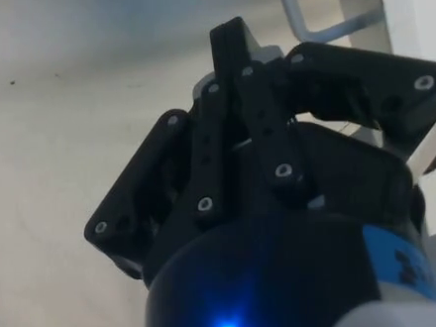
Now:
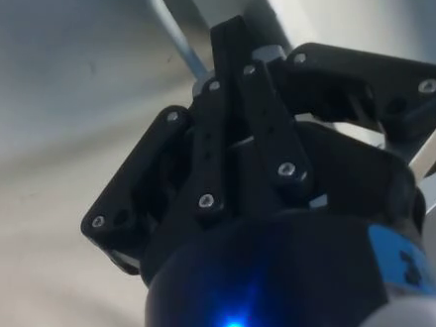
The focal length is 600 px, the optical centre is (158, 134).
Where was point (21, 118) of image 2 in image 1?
[146, 4]
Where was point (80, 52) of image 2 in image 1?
out of view
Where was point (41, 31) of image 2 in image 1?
out of view
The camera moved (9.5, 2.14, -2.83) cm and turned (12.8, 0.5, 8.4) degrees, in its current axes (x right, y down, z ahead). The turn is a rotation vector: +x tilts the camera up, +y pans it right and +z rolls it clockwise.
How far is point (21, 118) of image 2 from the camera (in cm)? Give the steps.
In image 1: (146, 4)
Lens distortion: small
Without the rotation = (146, 4) rotated by (-12.8, -0.5, -8.4) degrees = (132, 143)
Disparity in x = 132 - 21 = 111 px
Pixels from centre = 132 - 158 = -26 px
Depth = (focal length × move right - pixels from centre × move ahead) / disparity = (600 × 9.5 - (-26) × (-2.83)) / 111 = (5700 - 73.58) / 111 = 5626.42 / 111 = 50.7 cm
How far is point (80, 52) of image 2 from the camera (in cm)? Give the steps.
In image 1: out of view, so can't triangulate
Depth ≈ 51.7 cm
